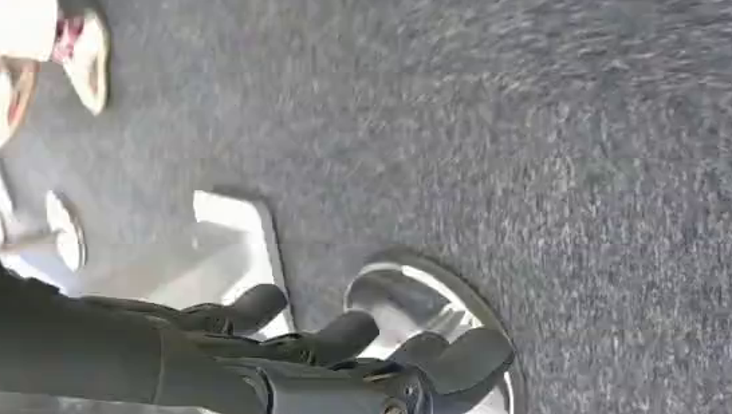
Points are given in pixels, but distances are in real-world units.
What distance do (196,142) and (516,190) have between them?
0.799 m

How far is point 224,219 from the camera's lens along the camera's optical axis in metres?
1.249

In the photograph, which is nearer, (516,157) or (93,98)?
(516,157)

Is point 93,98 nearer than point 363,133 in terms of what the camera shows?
No

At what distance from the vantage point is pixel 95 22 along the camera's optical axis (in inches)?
57.73

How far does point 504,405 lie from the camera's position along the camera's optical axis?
853 mm

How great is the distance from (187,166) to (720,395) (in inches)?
43.93

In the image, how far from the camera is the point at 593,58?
2.067ft

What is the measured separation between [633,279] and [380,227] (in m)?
0.396

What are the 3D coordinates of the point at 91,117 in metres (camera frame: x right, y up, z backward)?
(-0.823, 0.270, -1.689)

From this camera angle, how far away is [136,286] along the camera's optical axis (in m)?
1.079

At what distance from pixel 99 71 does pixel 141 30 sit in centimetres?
31.5

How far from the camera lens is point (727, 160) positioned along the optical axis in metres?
0.575

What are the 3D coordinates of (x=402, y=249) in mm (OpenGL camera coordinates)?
(57, -68, -929)

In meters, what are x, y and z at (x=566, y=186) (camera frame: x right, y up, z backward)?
(0.236, 0.024, -0.701)

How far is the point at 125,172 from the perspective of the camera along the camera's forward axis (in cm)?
162.9

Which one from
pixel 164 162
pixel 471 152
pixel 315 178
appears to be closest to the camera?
pixel 471 152

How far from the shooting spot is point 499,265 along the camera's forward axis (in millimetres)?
808

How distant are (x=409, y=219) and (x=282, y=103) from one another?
1.065 feet

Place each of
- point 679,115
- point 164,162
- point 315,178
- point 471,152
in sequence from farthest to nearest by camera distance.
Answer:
1. point 164,162
2. point 315,178
3. point 471,152
4. point 679,115

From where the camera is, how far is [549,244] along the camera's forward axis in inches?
29.20

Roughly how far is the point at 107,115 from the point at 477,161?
4.008 feet

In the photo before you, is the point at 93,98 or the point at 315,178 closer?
the point at 315,178
